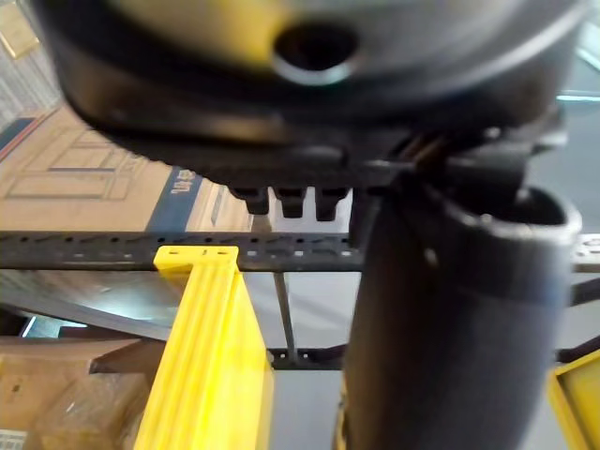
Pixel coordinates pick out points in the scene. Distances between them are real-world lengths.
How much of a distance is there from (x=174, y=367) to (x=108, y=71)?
260mm

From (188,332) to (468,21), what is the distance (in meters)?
0.289

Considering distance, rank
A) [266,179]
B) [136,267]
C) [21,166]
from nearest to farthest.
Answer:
[266,179] < [136,267] < [21,166]

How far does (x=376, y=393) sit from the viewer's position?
0.061 m

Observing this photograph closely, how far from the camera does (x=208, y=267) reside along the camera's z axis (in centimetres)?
31.2

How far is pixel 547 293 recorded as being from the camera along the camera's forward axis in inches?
1.59

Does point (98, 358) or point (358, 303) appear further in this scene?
point (98, 358)

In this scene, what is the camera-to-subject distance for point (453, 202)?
48mm

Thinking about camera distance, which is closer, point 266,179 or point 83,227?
point 266,179

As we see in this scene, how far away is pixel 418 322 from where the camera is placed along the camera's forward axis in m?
0.050

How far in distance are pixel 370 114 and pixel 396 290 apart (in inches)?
1.26

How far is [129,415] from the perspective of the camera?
367mm

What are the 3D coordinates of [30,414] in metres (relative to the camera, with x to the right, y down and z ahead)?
(-0.389, 0.239, 0.377)

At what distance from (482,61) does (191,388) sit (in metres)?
0.276

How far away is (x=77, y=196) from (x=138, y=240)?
0.651 ft

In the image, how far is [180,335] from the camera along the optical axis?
263 millimetres

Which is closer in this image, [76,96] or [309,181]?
[76,96]

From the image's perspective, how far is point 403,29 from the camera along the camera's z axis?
0.037 m

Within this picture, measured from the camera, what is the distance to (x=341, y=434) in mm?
83

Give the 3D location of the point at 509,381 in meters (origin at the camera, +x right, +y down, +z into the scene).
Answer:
(0.032, 0.023, 0.045)

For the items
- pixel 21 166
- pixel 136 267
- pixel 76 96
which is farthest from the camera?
pixel 21 166

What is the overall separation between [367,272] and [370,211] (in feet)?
0.085

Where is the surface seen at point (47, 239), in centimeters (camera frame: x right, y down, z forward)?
(-32.4, -0.2, 34.2)
